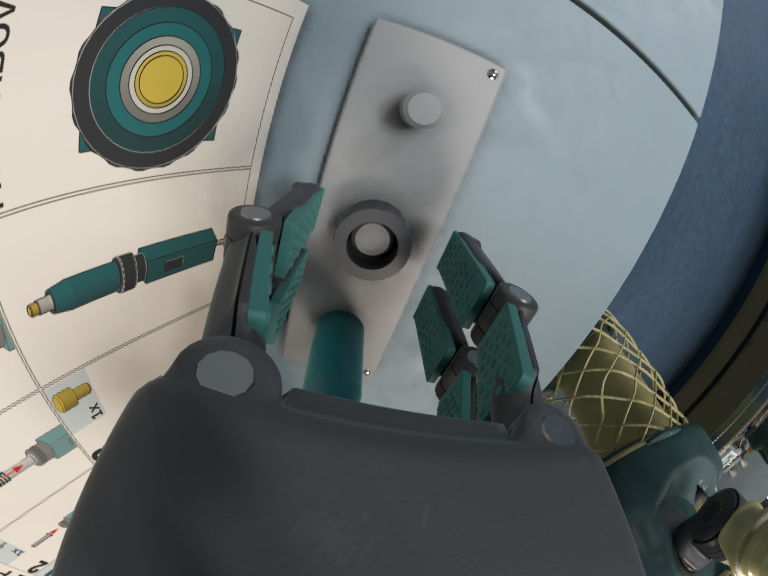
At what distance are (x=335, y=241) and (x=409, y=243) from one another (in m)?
0.036

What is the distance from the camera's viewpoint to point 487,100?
0.130 m

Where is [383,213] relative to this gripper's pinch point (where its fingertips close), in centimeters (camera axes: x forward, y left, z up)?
(1.5, -0.4, 2.9)

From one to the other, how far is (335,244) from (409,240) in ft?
0.120

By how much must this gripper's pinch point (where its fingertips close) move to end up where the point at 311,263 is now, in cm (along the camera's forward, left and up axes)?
(4.7, 3.7, 0.9)

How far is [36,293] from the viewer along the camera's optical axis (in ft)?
0.211

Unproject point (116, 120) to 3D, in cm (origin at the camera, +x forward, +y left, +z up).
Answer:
(6.9, 9.3, 5.9)

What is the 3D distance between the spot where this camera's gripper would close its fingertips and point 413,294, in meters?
0.073

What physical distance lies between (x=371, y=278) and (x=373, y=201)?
0.040 meters

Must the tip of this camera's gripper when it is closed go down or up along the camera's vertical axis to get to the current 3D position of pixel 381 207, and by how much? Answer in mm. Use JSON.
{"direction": "up", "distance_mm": 33}

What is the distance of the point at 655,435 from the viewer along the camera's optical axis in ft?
1.583

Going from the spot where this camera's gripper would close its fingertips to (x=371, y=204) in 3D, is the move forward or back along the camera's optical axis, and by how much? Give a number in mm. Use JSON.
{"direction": "forward", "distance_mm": 19}

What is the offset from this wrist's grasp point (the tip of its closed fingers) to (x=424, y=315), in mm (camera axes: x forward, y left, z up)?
(15, -24, -18)

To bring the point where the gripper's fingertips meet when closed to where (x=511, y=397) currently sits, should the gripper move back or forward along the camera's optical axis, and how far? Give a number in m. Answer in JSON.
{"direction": "back", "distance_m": 0.067}

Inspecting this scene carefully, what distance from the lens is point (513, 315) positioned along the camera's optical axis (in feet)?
0.273

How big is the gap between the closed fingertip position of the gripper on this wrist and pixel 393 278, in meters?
0.054

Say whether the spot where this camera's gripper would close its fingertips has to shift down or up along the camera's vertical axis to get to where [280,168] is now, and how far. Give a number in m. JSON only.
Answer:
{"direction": "up", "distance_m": 0.059}

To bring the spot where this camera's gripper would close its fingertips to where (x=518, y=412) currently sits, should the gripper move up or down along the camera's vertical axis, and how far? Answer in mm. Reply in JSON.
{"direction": "down", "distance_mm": 32}

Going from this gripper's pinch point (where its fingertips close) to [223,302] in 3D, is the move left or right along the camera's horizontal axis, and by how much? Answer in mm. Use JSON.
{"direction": "left", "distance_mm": 26}

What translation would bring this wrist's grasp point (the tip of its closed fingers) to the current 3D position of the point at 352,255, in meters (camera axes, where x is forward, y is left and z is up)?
(0.040, 0.013, 0.012)
